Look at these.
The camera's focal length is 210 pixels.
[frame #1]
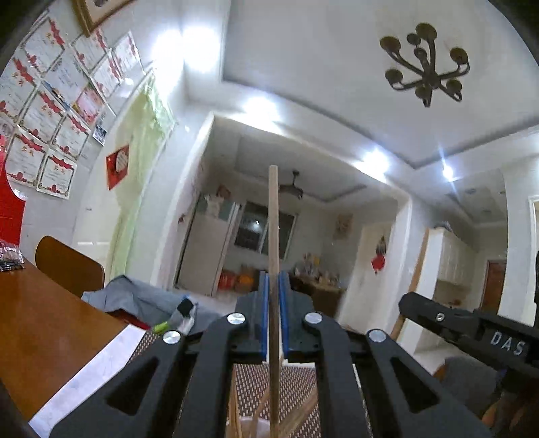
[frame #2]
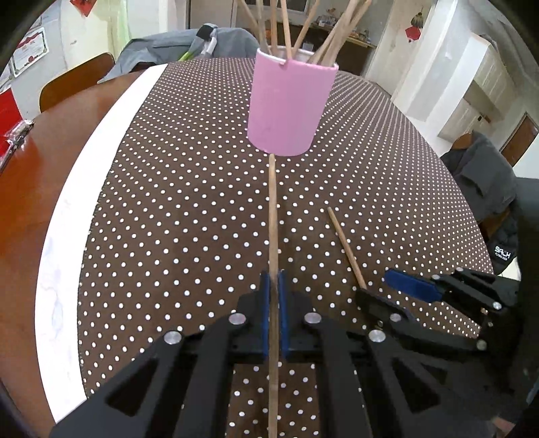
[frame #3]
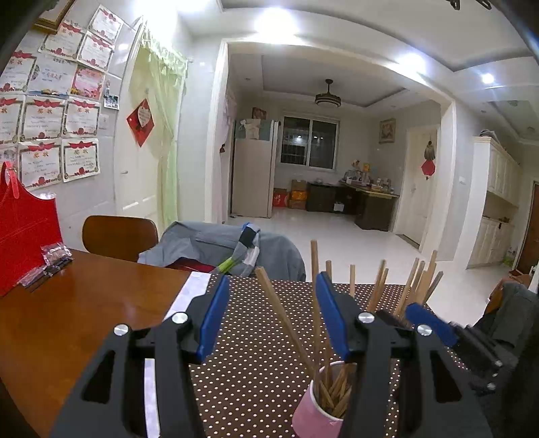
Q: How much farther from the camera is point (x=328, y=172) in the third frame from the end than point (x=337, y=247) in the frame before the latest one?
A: 3.31 metres
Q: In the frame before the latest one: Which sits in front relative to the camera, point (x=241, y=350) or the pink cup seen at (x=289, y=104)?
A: point (x=241, y=350)
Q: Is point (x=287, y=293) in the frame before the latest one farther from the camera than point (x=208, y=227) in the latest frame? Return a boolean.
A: false
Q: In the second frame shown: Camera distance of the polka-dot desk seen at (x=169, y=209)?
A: approximately 0.17 metres
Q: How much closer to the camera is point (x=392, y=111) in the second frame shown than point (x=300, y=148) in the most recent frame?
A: 4.05 metres
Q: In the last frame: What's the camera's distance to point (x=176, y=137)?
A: approximately 1.80 metres
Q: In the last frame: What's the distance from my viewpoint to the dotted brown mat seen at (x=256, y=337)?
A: approximately 0.33 metres
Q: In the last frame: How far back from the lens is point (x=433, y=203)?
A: approximately 2.33 metres
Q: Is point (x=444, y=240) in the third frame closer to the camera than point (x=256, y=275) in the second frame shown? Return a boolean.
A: false
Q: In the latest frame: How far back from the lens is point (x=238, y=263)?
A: approximately 0.60 metres
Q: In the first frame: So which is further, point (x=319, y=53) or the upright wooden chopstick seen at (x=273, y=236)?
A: point (x=319, y=53)
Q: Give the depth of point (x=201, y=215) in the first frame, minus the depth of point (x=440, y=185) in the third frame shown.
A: 1.26 metres
